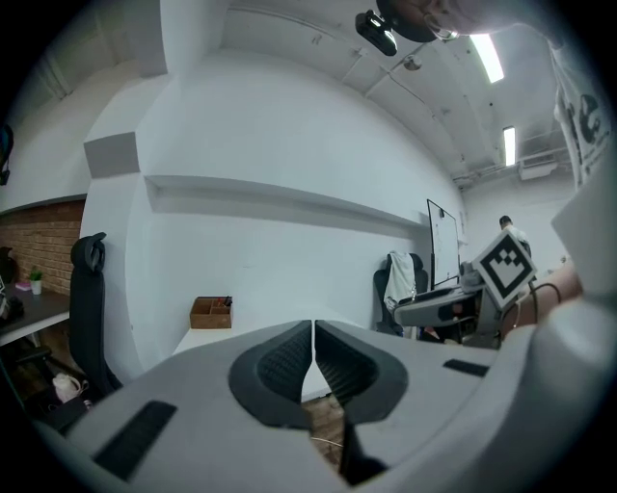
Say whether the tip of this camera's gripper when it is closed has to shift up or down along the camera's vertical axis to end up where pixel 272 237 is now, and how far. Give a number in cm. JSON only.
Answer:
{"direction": "up", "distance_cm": 10.6}

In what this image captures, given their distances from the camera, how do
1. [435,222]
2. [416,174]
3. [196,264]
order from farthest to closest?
[416,174] > [435,222] > [196,264]

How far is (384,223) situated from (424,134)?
211.5 centimetres

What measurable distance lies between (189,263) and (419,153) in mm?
2998

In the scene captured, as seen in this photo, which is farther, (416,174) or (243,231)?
(416,174)

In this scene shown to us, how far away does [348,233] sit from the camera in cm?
110.4

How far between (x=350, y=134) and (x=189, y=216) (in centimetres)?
132.2

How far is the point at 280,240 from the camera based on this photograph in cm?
87.6

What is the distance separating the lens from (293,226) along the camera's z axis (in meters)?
0.92

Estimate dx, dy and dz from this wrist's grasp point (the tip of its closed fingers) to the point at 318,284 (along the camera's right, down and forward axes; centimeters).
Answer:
(4.8, 20.7, 85.1)

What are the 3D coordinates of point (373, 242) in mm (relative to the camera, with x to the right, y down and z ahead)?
(557, -35, 1220)

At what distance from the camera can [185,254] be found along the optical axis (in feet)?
2.11

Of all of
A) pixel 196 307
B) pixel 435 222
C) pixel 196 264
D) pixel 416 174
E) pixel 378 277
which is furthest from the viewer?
pixel 416 174

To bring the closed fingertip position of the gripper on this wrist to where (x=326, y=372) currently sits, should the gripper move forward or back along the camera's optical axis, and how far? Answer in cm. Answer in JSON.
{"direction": "back", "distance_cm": 2.5}

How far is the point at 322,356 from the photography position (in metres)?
0.09

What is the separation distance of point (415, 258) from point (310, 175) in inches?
44.06

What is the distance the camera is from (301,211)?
95.0cm

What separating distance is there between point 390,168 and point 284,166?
1087 millimetres

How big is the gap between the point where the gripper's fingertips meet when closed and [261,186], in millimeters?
765

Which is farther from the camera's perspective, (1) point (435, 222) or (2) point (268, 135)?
(1) point (435, 222)

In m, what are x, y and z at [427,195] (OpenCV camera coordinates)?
(1.554, -0.668, 1.565)

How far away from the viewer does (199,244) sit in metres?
0.68

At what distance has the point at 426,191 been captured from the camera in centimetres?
157.2

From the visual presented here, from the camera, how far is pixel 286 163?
0.76 metres

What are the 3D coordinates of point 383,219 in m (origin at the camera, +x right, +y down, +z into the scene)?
(0.691, -0.258, 1.284)

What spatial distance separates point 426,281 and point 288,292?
47.74 inches

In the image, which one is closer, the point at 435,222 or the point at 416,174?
the point at 435,222
